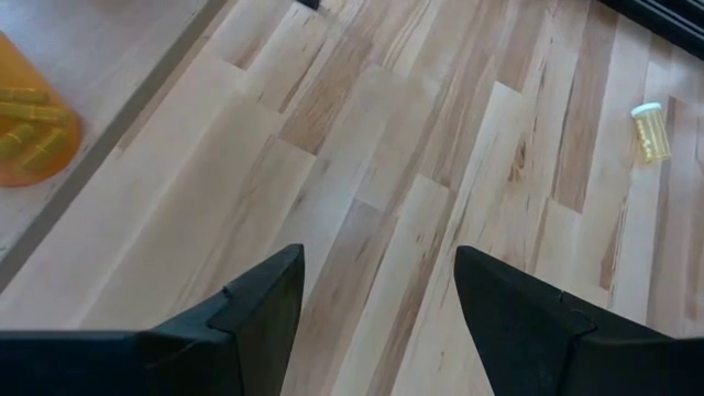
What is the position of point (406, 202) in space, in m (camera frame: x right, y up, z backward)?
(0.047, -0.002, -0.323)

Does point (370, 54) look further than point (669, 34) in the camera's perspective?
No

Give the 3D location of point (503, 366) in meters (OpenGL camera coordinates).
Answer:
(0.034, -0.037, -0.080)

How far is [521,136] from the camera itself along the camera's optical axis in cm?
37.4

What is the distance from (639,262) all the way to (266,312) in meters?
0.432

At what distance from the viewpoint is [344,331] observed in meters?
0.281

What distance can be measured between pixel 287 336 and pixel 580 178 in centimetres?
39.2

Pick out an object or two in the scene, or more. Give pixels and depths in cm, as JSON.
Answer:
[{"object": "orange bottle", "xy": [29, 139], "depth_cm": 12.2}]

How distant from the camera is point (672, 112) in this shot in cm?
43.9

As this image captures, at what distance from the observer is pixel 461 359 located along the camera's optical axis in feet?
0.973

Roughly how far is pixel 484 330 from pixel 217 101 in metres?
0.293

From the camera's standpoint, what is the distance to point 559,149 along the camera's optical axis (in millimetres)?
382

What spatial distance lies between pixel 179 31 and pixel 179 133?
153mm

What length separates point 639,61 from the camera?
452 mm

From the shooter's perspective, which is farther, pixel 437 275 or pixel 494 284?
pixel 437 275

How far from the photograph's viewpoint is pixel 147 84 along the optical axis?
150 millimetres

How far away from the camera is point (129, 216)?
10.55 inches

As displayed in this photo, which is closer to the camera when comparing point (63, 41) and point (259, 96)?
point (63, 41)
